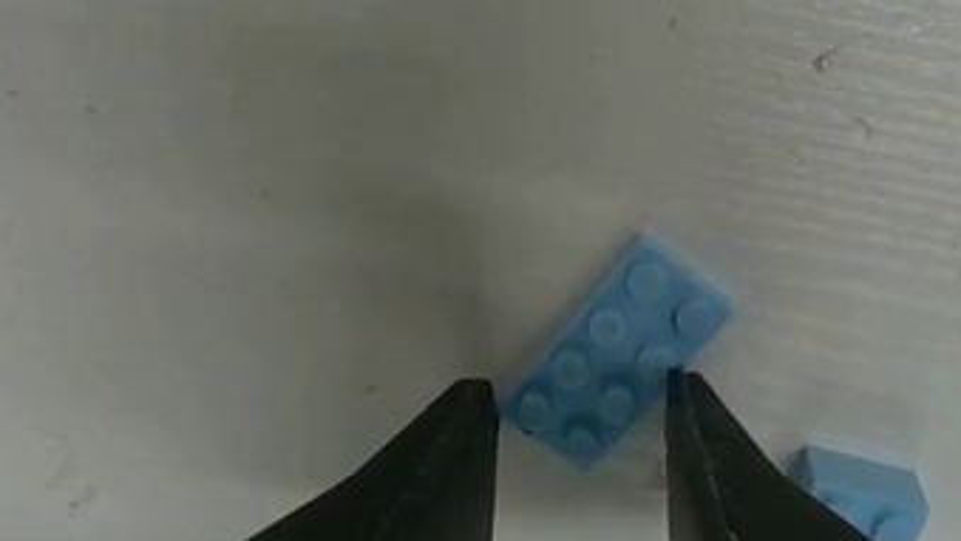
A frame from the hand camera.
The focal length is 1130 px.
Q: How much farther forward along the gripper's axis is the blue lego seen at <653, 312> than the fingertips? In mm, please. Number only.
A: 7
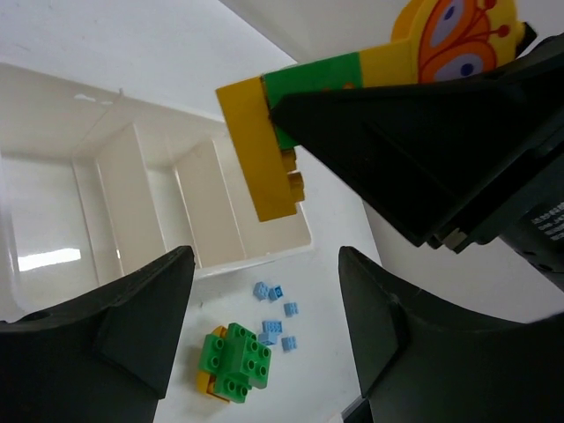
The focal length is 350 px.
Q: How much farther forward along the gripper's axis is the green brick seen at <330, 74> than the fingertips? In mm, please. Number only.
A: 47
